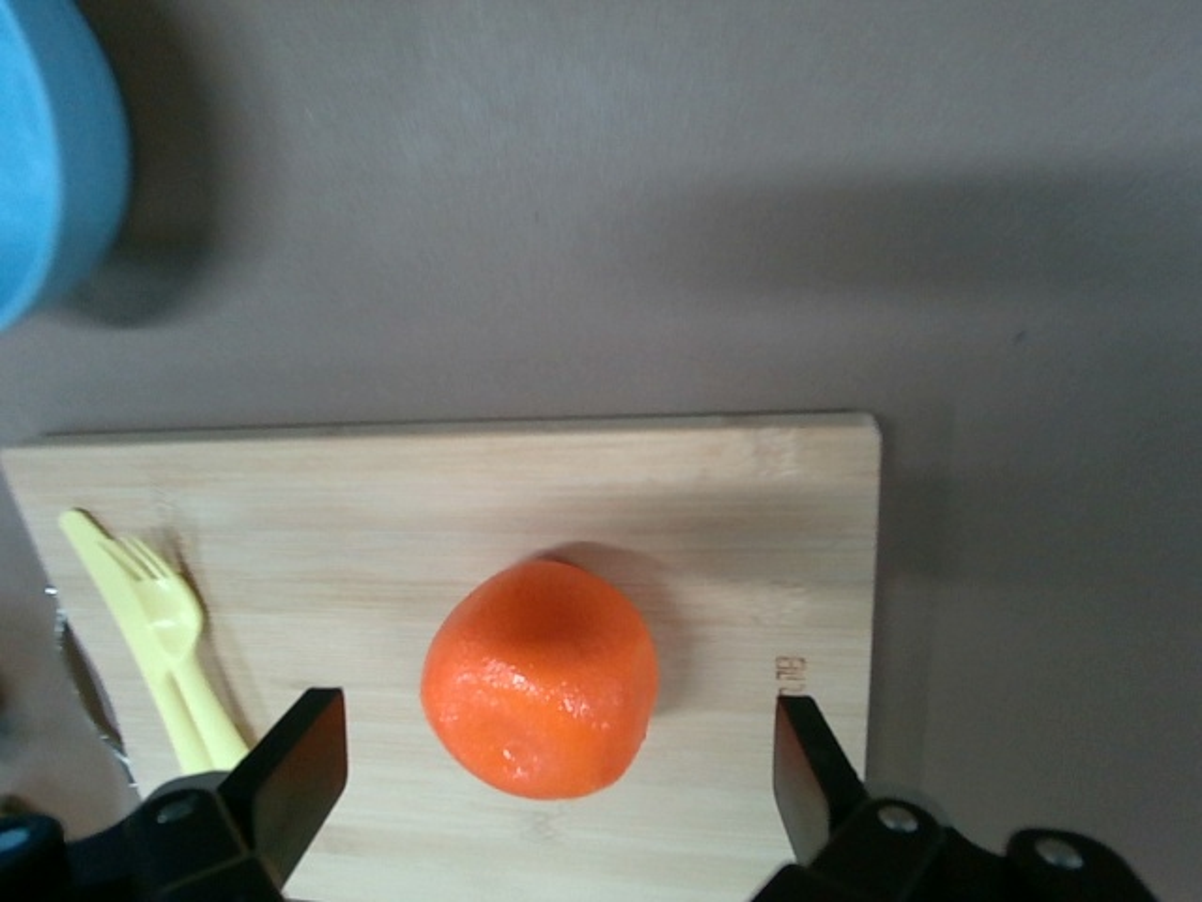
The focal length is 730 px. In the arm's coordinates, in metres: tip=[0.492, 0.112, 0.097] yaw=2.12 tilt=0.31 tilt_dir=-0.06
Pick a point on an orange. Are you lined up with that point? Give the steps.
Orange: pixel (539, 677)
Spot straight below the gripper: (625, 550)
Error right in the picture ≈ -0.017 m
Error up in the picture ≈ -0.014 m
Picture right, in the arm's axes = (cos(yaw), sin(yaw)) = (cos(2.12), sin(2.12)) = (-0.522, 0.853)
Picture up, in the arm's axes = (-sin(yaw), cos(yaw)) = (-0.853, -0.522)
Move = error right × picture right + error up × picture up = -0.017 × (-0.522, 0.853) + (-0.014) × (-0.853, -0.522) = (0.021, -0.007) m
Target = tip + move = (0.492, 0.112) + (0.021, -0.007) = (0.513, 0.105) m
Length of the move = √(0.021² + (-0.007)²) = 0.022 m
Lined up (within 0.02 m)? 0.022 ≥ 0.02, so no
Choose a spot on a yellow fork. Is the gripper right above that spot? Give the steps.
Yellow fork: pixel (160, 621)
Spot straight below the gripper: (625, 550)
Error right in the picture ≈ -0.189 m
Error up in the picture ≈ -0.042 m
Picture right, in the arm's axes = (cos(yaw), sin(yaw)) = (cos(2.12), sin(2.12)) = (-0.522, 0.853)
Picture up, in the arm's axes = (-sin(yaw), cos(yaw)) = (-0.853, -0.522)
Move = error right × picture right + error up × picture up = -0.189 × (-0.522, 0.853) + (-0.042) × (-0.853, -0.522) = (0.134, -0.139) m
Target = tip + move = (0.492, 0.112) + (0.134, -0.139) = (0.626, -0.027) m
Length of the move = √(0.134² + (-0.139)²) = 0.193 m
Lined up (within 0.02 m)? 0.193 ≥ 0.02, so no
